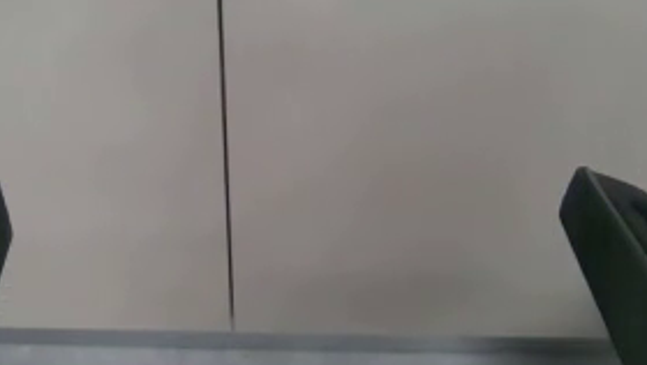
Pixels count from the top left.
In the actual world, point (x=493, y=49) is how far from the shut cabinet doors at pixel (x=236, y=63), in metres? 0.156 metres
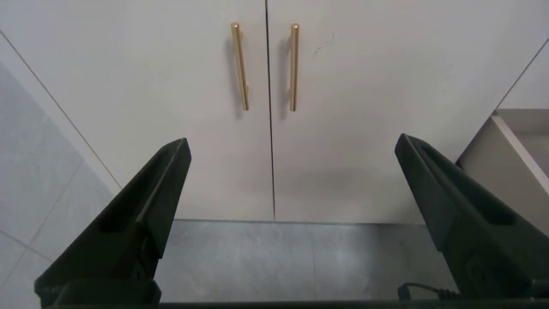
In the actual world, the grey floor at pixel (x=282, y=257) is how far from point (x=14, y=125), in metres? 0.688 metres
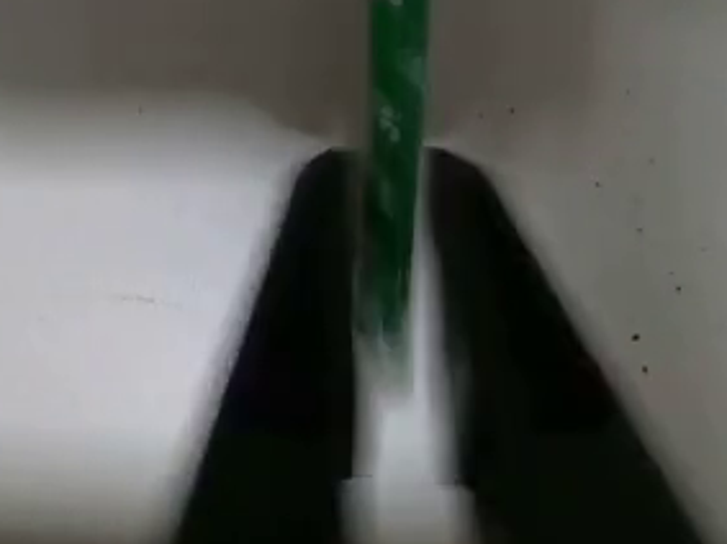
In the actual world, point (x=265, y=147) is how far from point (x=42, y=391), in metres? 0.072 metres
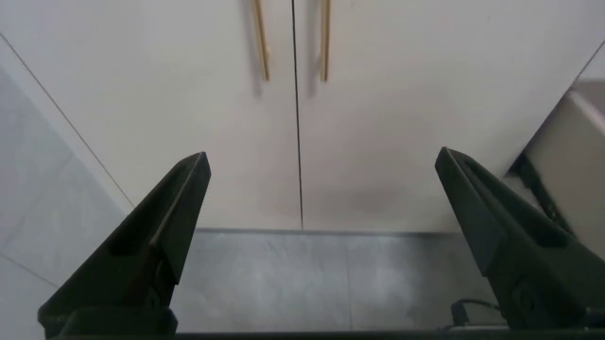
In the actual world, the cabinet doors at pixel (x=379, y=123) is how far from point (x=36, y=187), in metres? 0.565 metres
